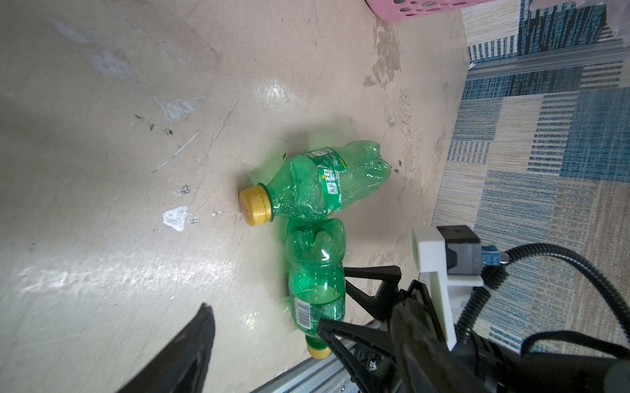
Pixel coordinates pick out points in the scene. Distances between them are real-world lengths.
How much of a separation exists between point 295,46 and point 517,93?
0.791m

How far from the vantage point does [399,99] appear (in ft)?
1.236

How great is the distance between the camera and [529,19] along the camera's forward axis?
53.4cm

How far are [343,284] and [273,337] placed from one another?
0.104 meters

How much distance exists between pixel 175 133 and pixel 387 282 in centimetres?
25.3

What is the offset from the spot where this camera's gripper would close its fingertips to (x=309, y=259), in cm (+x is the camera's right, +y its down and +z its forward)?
(0.7, 0.8, 10.6)

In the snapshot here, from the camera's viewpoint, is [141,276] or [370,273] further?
[370,273]

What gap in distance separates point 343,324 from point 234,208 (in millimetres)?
134

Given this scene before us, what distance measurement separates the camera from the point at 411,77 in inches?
15.61

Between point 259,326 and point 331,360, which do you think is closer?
point 259,326

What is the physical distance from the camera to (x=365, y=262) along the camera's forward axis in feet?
1.293

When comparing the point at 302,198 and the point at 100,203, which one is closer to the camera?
the point at 100,203

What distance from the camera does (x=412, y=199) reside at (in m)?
0.518

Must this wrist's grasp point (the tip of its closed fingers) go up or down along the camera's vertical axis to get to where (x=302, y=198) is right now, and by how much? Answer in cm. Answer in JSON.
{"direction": "up", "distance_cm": 4.4}

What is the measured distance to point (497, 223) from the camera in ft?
2.044

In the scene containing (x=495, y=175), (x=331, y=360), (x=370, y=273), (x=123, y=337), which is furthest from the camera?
(x=495, y=175)

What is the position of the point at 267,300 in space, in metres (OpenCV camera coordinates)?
(-0.038, 0.110, 0.234)

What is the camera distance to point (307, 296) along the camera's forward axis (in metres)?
0.212

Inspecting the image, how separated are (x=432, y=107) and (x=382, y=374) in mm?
511

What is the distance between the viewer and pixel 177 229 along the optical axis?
15.8 cm

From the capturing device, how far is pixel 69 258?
0.398 feet

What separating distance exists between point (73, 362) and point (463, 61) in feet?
2.935

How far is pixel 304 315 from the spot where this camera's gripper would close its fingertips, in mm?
139

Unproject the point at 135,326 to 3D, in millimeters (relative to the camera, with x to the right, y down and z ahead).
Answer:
(-114, 87, 150)

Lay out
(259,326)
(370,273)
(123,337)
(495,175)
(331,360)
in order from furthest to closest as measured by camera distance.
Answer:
1. (495,175)
2. (331,360)
3. (370,273)
4. (259,326)
5. (123,337)

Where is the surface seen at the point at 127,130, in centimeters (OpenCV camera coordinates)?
(-10.3, -3.3, 13.0)

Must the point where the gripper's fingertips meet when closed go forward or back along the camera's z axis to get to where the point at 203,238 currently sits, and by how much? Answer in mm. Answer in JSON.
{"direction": "forward", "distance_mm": 80}
